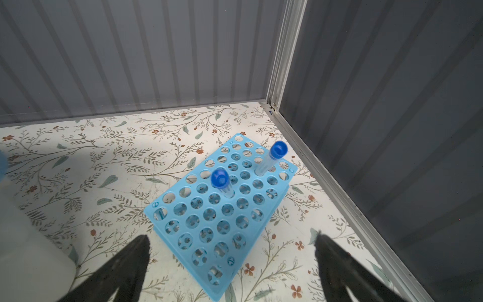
longest side of the blue rack: 20.6 centimetres.
the blue rack or the lid seen at [279, 149] farther away: The blue rack.
est. distance the lid seen at [279, 149] to the blue rack seen at [208, 227]: 12.2 centimetres.
width (the blue rack): 13.1 centimetres.
